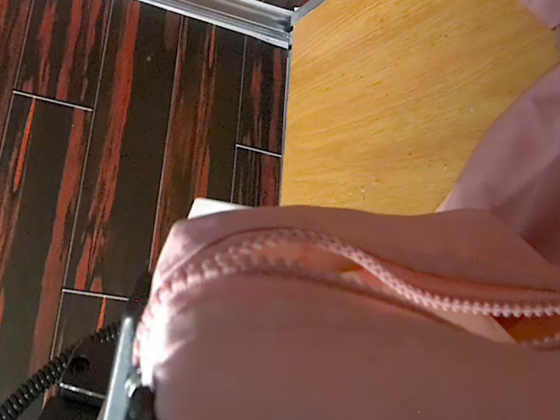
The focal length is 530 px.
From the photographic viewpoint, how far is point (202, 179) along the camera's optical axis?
78.4 cm

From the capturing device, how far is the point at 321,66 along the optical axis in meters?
0.72

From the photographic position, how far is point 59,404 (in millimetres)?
189

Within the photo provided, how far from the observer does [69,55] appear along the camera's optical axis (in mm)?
690

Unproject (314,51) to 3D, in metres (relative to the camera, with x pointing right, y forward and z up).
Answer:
(0.045, 0.730, 0.205)

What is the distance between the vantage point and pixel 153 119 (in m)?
0.75

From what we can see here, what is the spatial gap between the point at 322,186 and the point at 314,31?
0.697ft

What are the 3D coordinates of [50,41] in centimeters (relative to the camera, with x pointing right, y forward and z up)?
(-31.9, 67.6, 21.8)

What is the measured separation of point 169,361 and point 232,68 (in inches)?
30.15

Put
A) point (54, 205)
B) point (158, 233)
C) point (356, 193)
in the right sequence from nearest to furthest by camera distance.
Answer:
1. point (356, 193)
2. point (54, 205)
3. point (158, 233)

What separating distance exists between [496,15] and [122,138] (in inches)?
18.51

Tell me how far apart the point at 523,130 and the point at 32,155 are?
1.796 ft

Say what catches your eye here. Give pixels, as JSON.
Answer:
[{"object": "open zipper teeth", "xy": [373, 270]}]

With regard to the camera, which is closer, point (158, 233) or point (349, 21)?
point (349, 21)

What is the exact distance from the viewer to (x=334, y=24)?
0.70 m

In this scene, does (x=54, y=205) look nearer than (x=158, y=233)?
Yes

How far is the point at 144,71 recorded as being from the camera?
0.75 m

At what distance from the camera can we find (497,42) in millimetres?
486
